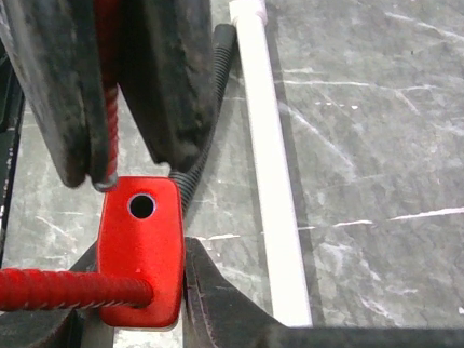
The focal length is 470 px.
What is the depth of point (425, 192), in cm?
34.4
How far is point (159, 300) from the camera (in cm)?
10.0
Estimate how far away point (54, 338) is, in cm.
7.3
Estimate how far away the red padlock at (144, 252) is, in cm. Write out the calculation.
True size ≈ 1.9 cm
Opposite edges: (97, 252), (183, 252)
Apparent size = 183 − 97 = 86 px
Depth = focal length × true size ÷ apparent size = 470 × 1.9 ÷ 86 = 10.4 cm
